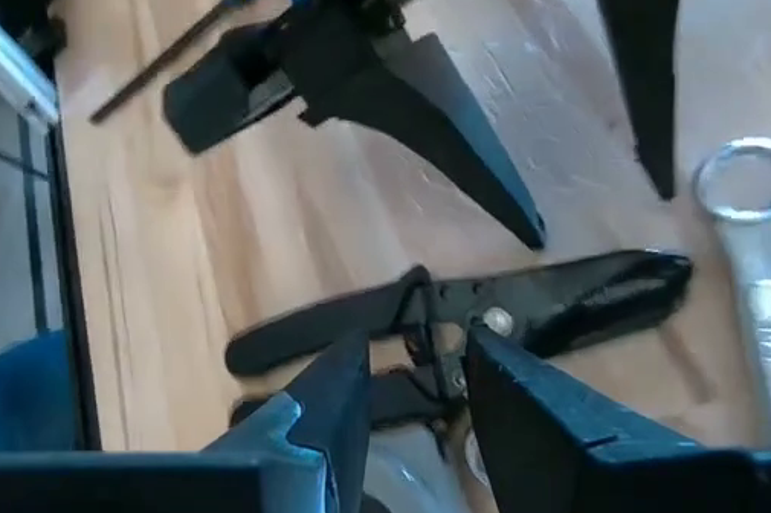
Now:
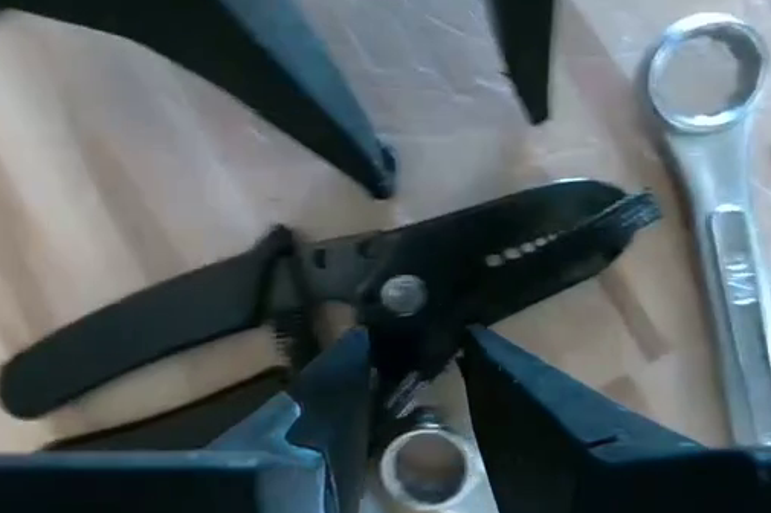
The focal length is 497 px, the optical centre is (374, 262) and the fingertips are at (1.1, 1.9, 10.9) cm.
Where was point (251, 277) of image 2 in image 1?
[396, 298]
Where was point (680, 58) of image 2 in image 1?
[729, 168]
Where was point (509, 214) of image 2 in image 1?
[584, 270]
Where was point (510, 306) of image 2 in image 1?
[577, 341]
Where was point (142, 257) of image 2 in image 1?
[324, 280]
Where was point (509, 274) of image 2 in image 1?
[578, 314]
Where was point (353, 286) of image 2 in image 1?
[465, 313]
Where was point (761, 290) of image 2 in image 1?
out of view
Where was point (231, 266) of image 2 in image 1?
[383, 290]
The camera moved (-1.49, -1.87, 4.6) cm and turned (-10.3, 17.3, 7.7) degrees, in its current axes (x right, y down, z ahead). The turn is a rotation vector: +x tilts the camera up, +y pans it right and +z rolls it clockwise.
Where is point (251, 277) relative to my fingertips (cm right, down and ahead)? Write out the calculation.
Match in image 1: (396, 298)
Lens distortion: small
Without the rotation = (396, 298) rotated by (10.3, -17.3, -7.7) degrees = (242, 215)
Parallax in y = 215 - 277 = -62 px
Pixels from centre = 215 - 262 = -47 px
Depth = (focal length * move down - pixels from centre * move ahead) / parallax = (497 * (-1.87) - (-47) * 4.6) / (-62) = (-929.39 - (-216.2)) / (-62) = -713.19 / (-62) = 11.5 cm
Right of the camera = (x - centre x) * depth / focal length = (251 - 374) * 11.5 / 497 = -2.8 cm
Down from the camera = (y - centre y) * depth / focal length = (277 - 262) * 11.5 / 497 = 0.3 cm
Offset = (right, down, depth) - fingertips = (-2.8, 0.3, 11.5) - (1.1, 1.9, 10.9) = (-3.9, -1.6, 0.6) cm
Between the fingers? maybe
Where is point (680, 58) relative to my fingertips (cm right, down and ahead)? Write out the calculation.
Match in image 1: (729, 168)
Lens distortion: small
Without the rotation = (729, 168) rotated by (10.3, -17.3, -7.7) degrees = (531, 58)
Parallax in x = 531 - 680 = -149 px
Pixels from centre = 531 - 374 = 157 px
Depth = (focal length * move right - pixels from centre * move ahead) / parallax = (497 * (-1.49) - 157 * 4.6) / (-149) = (-740.53 - 722.2) / (-149) = -1462.73 / (-149) = 9.8 cm
Right of the camera = (x - centre x) * depth / focal length = (680 - 374) * 9.8 / 497 = 6.0 cm
Down from the camera = (y - centre y) * depth / focal length = (58 - 262) * 9.8 / 497 = -4.0 cm
Offset = (right, down, depth) - fingertips = (6.0, -4.0, 9.8) - (1.1, 1.9, 10.9) = (4.9, -5.9, -1.1) cm
Between the fingers? no
